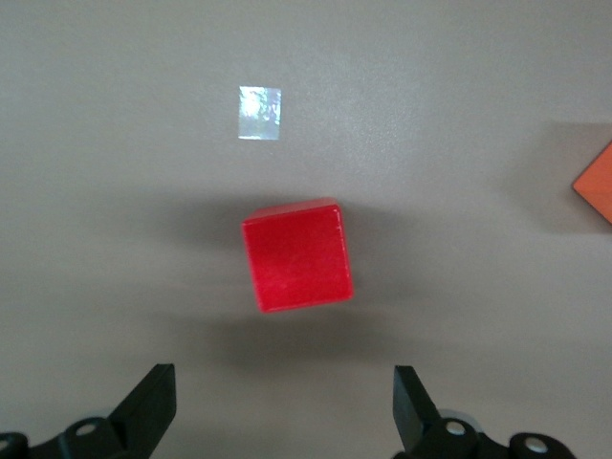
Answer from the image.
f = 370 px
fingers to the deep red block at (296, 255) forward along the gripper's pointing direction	2.3 centimeters.
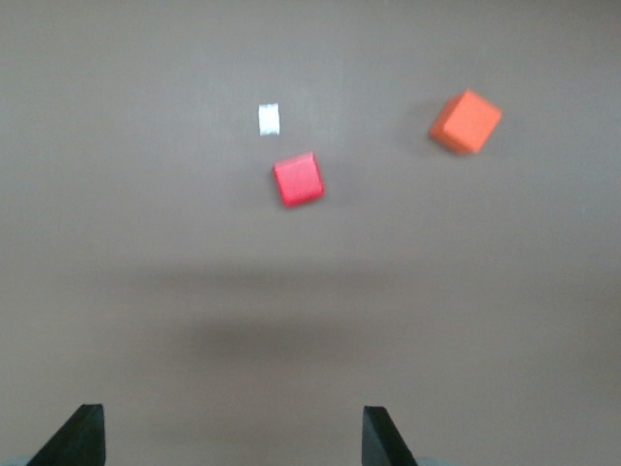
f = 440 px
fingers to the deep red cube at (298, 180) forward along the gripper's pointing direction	35.1 centimeters.
